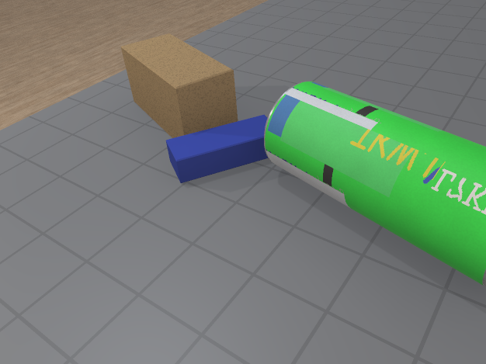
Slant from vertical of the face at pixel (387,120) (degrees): 88°
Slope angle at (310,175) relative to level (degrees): 76°
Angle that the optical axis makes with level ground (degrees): 37°
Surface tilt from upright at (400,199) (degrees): 18°
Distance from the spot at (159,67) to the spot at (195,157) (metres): 0.075 m
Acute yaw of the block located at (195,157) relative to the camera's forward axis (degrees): 71°
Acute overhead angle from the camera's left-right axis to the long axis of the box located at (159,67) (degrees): 57°
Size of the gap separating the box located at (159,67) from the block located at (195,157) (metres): 0.005 m
